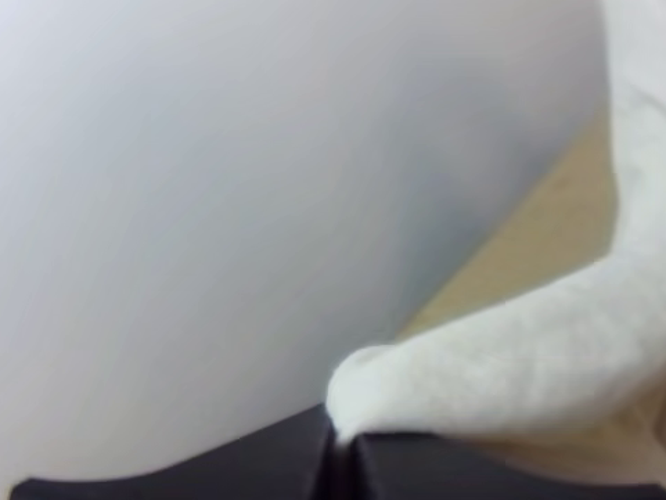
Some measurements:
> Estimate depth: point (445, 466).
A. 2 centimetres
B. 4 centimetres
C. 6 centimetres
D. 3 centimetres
C
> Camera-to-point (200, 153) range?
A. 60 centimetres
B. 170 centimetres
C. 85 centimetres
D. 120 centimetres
A
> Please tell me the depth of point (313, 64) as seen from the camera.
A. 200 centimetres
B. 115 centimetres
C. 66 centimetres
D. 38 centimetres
C
